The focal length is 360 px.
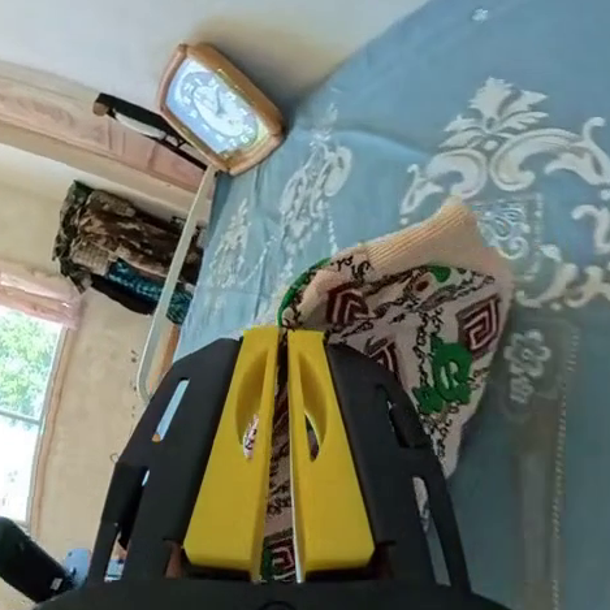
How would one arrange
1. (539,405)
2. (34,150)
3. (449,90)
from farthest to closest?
(34,150)
(449,90)
(539,405)

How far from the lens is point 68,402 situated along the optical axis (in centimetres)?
305.6

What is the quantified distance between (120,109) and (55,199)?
87.59 inches

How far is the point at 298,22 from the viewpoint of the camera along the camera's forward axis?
720 millimetres

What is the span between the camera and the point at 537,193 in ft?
1.031

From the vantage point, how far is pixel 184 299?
2.636 metres

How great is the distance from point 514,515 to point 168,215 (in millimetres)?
2815

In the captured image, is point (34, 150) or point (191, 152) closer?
point (191, 152)

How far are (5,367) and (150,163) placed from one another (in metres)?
2.635

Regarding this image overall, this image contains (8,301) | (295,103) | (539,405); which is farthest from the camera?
(8,301)

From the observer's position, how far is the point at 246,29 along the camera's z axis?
77.3 centimetres

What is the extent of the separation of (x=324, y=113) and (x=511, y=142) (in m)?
0.555

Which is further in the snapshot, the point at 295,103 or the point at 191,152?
the point at 191,152

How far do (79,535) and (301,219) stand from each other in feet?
14.131

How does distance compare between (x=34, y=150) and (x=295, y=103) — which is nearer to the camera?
(x=295, y=103)

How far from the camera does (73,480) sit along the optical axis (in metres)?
3.050

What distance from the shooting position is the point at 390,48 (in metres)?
0.634

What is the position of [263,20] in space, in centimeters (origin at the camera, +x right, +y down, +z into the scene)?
(-8.8, -68.6, 73.1)

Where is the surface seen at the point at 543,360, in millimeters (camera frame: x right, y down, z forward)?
(195, 41, 261)

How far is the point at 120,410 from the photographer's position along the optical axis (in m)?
3.277

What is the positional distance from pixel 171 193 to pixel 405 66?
213.7 cm

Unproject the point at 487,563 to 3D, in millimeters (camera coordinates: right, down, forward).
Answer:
(149, 199, 223)

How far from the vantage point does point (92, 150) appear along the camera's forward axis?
1992mm
